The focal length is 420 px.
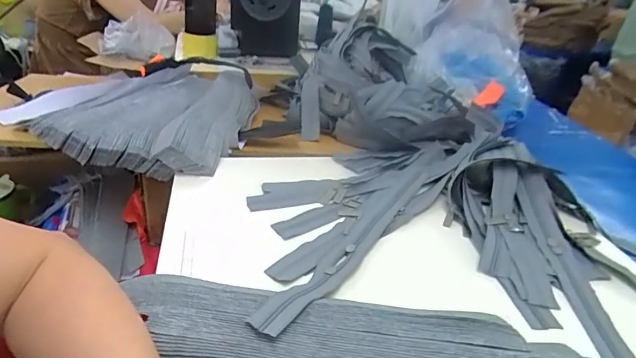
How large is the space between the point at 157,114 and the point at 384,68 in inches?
16.77

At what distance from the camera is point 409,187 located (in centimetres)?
56.8

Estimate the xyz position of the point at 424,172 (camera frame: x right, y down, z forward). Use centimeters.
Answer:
(15.2, -0.9, 60.7)

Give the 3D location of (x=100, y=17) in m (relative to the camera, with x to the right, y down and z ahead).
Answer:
(-0.580, -0.430, 1.130)

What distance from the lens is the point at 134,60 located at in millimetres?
1026

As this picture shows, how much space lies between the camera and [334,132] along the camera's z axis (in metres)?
0.73

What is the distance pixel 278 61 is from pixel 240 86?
27.6 centimetres

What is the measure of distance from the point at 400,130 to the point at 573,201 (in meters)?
0.27

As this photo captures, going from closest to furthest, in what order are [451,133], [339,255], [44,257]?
[44,257] < [339,255] < [451,133]

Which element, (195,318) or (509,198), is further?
(509,198)

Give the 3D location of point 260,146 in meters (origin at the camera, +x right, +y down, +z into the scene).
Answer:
(-0.088, -0.049, 0.650)

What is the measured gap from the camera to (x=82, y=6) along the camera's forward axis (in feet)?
3.65

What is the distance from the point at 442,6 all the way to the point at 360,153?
53.4 cm

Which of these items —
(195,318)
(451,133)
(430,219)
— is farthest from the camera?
(451,133)

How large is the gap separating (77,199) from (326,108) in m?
0.44

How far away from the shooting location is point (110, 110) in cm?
65.1

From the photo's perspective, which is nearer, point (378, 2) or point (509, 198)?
point (509, 198)

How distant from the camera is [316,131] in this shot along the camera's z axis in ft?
2.48

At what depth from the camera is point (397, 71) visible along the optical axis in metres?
0.85

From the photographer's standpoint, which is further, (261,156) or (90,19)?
(90,19)

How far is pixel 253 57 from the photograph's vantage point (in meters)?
1.02

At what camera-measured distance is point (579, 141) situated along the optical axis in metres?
1.02

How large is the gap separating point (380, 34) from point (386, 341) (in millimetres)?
650
